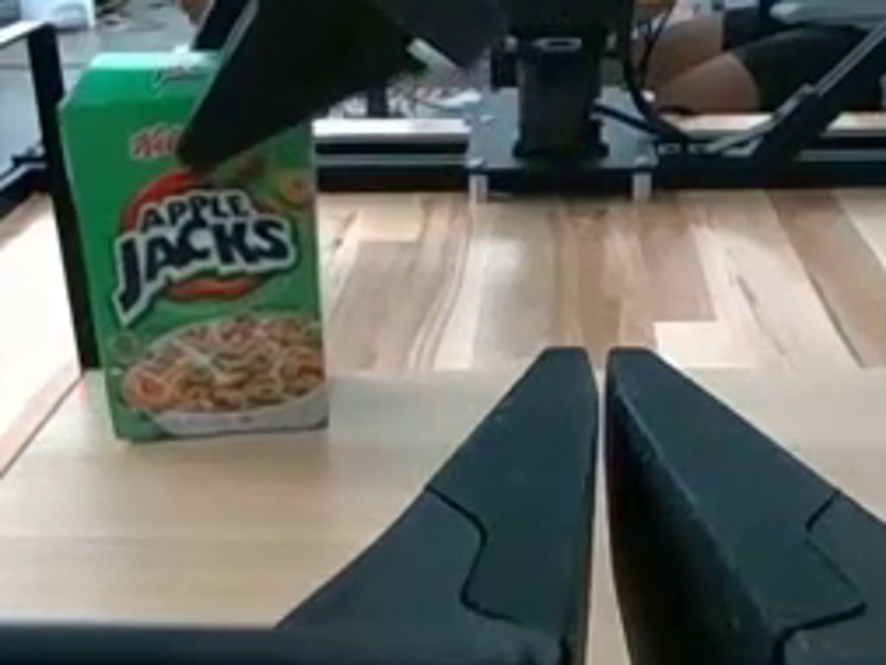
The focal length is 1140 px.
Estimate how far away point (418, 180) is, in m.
0.779
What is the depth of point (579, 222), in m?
0.716
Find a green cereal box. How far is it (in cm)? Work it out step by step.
Pixel: (197, 236)
Endpoints: (181, 55), (210, 432)
Size in the image = sqrt((210 - 181)^2 + (432 - 55)^2) = 378 px
Actual size: about 13.5 cm
Distance from the camera = focal length * actual size / size in the image = 1140 * 13.5 / 378 = 40.7 cm
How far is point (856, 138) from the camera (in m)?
0.791
